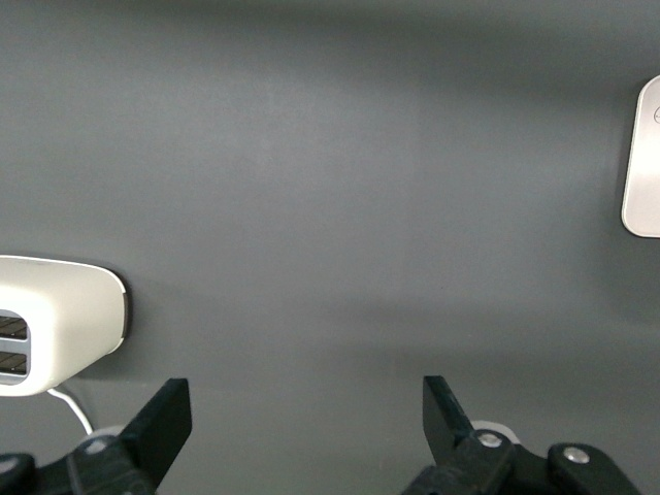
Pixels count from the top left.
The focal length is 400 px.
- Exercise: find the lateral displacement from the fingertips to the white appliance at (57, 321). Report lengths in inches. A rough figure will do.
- 12 inches left.
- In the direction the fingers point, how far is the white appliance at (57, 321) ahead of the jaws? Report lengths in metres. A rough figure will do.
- 0.29 metres.
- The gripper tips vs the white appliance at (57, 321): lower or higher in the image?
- Lower.
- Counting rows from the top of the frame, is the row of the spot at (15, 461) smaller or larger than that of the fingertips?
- Larger.
